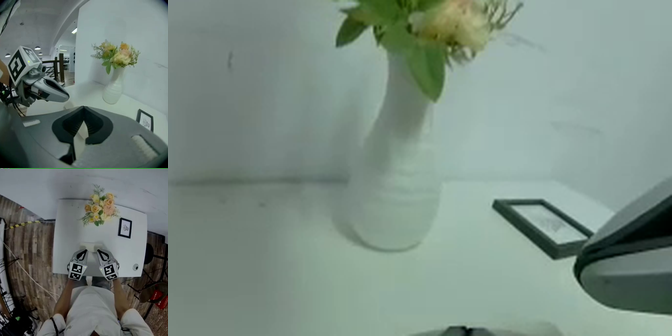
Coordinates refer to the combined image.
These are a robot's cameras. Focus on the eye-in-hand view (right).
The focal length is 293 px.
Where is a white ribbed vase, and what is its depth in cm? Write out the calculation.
Pixel: (393, 188)
Edge pixels: (359, 145), (439, 175)
Size in the image = √((439 - 359)² + (175 - 145)²) = 85 px
Actual size ≈ 8.5 cm
Depth = focal length × actual size / size in the image = 293 × 8.5 / 85 = 29.3 cm
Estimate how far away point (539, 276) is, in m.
0.322
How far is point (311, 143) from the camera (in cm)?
39.6
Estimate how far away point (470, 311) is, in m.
0.250
